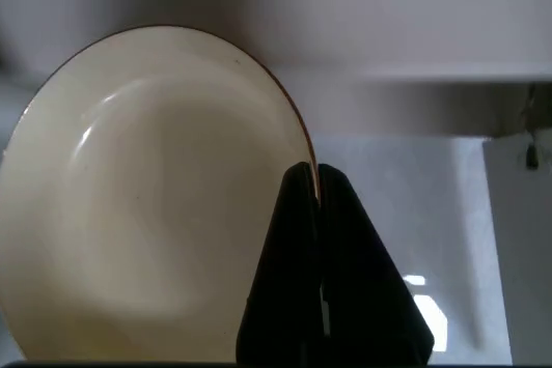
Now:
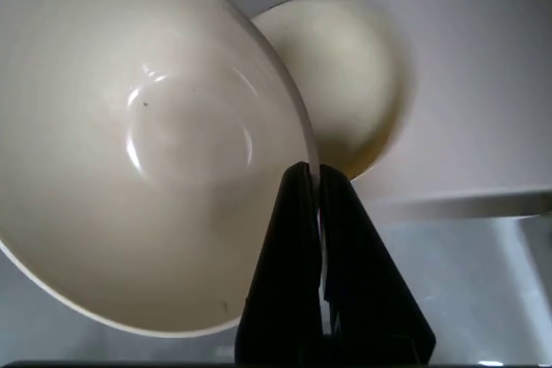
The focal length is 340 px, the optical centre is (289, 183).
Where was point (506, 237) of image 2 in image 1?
[463, 160]
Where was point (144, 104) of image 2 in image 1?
out of view
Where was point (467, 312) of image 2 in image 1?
[415, 229]
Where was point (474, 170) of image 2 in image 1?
[528, 37]
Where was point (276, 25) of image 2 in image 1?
out of view
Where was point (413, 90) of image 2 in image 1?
out of view
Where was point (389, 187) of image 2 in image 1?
[417, 52]
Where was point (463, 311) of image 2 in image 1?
[412, 227]
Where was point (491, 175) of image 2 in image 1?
[547, 46]
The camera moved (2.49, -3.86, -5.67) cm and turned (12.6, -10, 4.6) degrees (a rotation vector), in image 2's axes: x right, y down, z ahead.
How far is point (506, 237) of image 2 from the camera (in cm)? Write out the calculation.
Same point in image 1: (463, 160)
Lens distortion: small
Without the rotation = (463, 160) rotated by (-12.6, 10, -4.6) degrees = (548, 219)
Shift in x = 548 - 506 = 42 px
Pixels from centre = 548 - 289 = 259 px
Depth = (focal length * move right - pixels from centre * move ahead) / shift = (340 * 2.49 - 259 * (-5.67)) / 42 = (846.6 - (-1468.53)) / 42 = 2315.13 / 42 = 55.1 cm
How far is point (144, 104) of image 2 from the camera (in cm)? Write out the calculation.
Same point in image 1: out of view, so can't triangulate
Estimated depth: about 18.2 cm
